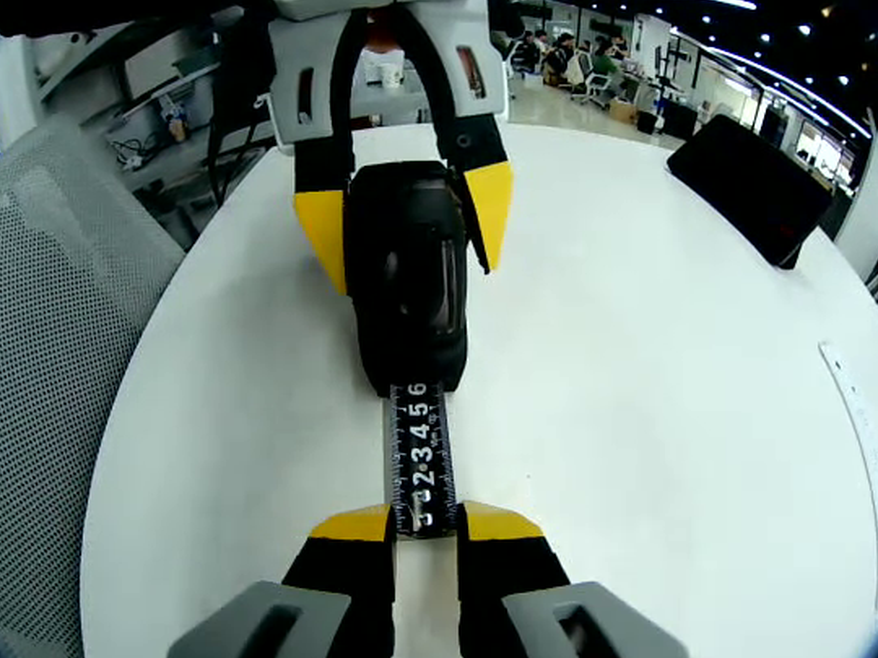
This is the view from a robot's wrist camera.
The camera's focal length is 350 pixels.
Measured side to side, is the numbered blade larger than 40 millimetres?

No

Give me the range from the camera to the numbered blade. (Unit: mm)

125 millimetres

